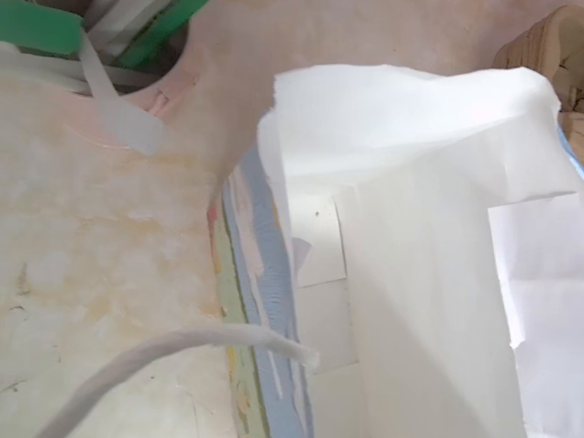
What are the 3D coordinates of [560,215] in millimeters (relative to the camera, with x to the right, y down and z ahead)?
(108, -1, 172)

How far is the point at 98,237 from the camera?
36.4 centimetres

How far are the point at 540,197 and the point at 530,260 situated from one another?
0.03 metres

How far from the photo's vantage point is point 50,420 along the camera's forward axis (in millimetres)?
345

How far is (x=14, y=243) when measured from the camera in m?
0.35

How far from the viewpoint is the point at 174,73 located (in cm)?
27.5

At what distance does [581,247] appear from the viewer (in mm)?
167

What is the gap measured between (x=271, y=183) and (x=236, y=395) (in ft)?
0.86

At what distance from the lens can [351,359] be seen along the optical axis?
40.6 centimetres

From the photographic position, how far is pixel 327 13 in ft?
1.41

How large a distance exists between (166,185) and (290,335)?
257 mm

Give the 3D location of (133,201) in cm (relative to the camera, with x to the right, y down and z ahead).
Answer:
(-11.7, -1.3, 37.3)

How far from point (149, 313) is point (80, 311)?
0.151ft

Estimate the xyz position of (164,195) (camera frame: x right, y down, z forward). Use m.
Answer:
(-0.096, -0.017, 0.379)

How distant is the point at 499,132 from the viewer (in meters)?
0.19

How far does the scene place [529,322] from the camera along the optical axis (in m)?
0.19

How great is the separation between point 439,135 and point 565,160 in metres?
0.05
